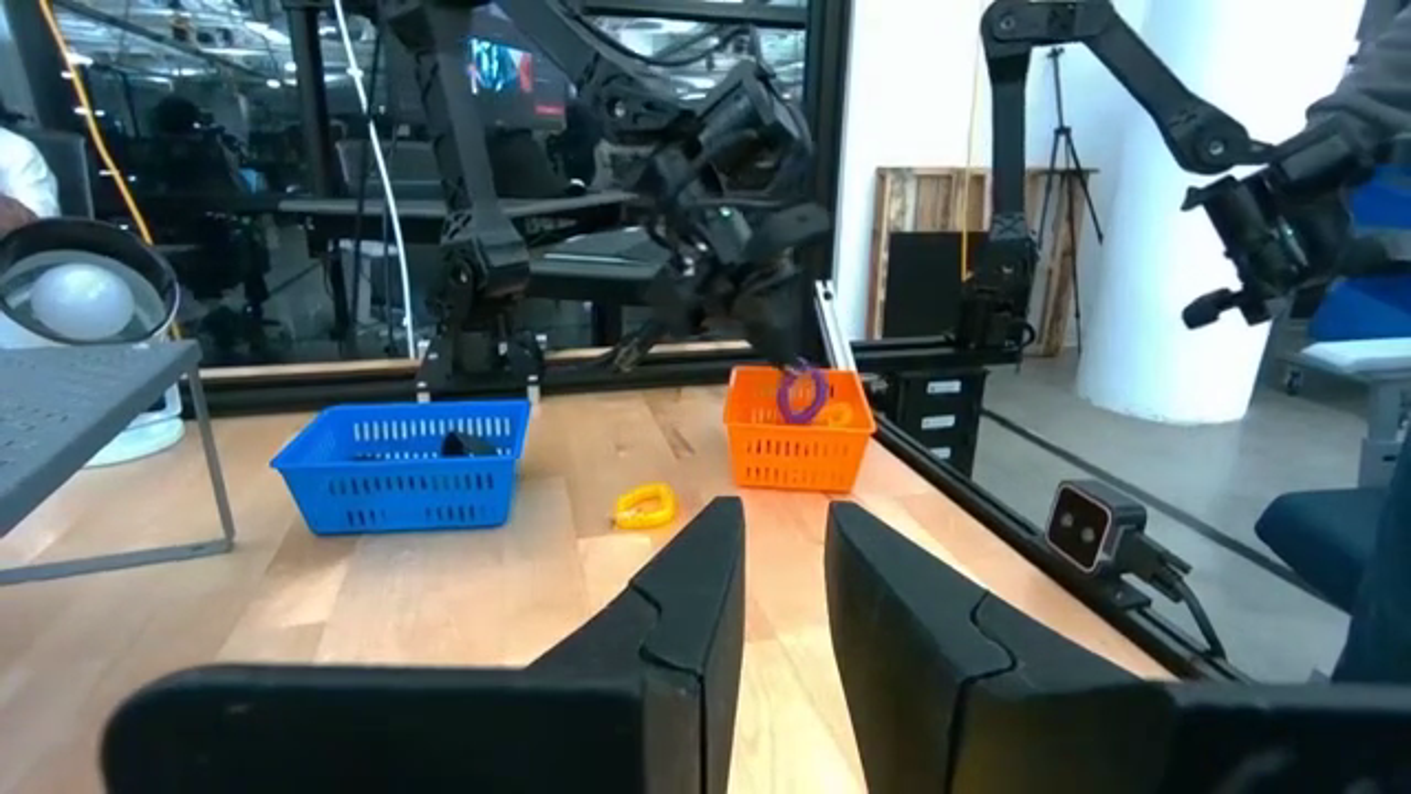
Getting the blue tray at x=369, y=475 to the orange tray at x=785, y=455 means moving it which way on screen, right or left? -> right
Would you say the blue tray at x=369, y=475 is wider than 4 in? True or false? -> true
